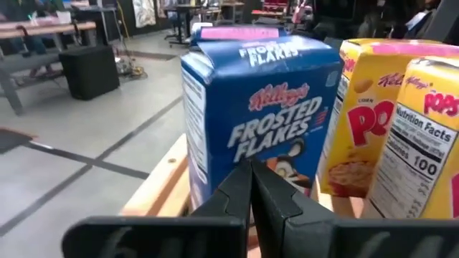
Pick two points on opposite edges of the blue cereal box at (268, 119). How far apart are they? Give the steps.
Actual span ≈ 7.3 cm
Edge pixels: (186, 126), (329, 115)
Span in the image = √((329 - 186)² + (126 - 115)²) = 143 px
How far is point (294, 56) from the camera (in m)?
0.102
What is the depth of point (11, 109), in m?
2.606
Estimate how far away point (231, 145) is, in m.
0.103
